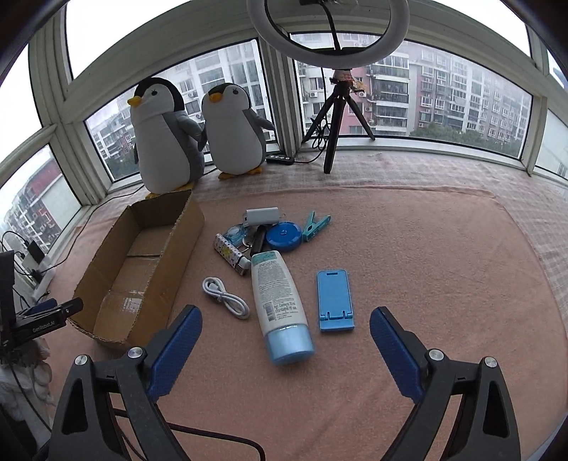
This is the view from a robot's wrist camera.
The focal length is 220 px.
In a nearest-first ordering of the blue cap seen at (288,344) and the patterned lighter seen at (223,247) by distance from the camera, would placing the patterned lighter seen at (223,247) second be wrong or correct?
Correct
Which side of the tripod seen at (340,96), left or right in the camera view, faces away from the patterned lighter seen at (223,247)?
Right
